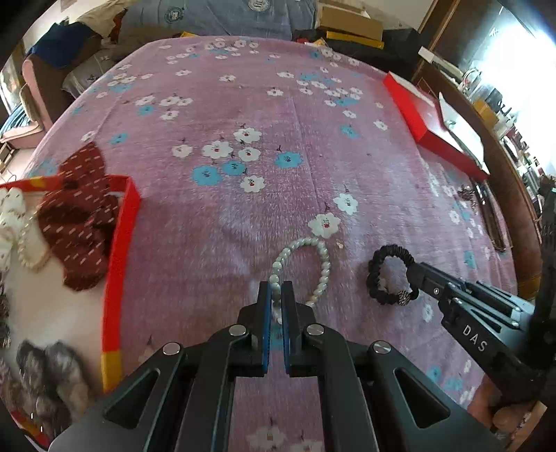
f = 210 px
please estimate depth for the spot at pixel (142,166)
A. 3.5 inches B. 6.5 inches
B
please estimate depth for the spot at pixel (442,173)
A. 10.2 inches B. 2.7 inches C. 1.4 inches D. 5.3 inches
A
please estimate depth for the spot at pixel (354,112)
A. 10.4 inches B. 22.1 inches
A
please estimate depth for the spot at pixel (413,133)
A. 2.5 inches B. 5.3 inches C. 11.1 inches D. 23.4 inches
C
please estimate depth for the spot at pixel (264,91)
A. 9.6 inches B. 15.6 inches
A
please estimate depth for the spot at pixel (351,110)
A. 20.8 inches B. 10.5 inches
B
